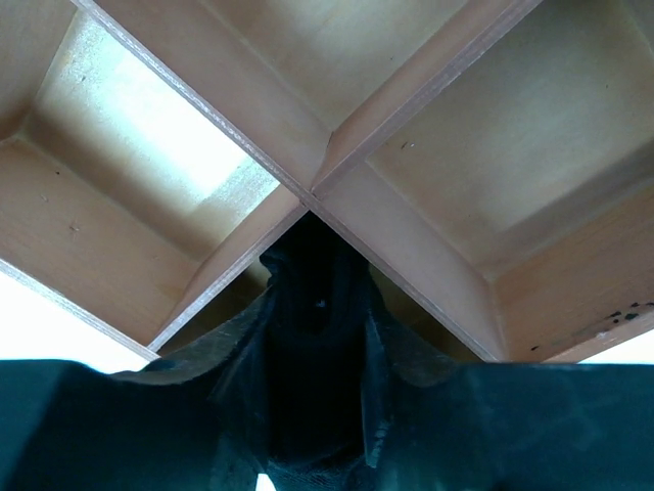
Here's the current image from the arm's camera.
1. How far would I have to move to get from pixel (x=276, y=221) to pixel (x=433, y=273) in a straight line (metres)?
~0.050 metres
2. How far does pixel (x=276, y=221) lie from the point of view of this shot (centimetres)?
~10.7 centimetres
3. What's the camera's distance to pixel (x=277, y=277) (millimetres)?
~132 millimetres
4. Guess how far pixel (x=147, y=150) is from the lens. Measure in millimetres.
~146 millimetres
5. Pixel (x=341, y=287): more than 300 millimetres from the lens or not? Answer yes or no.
no
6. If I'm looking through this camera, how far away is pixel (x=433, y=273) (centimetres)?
~12.2 centimetres
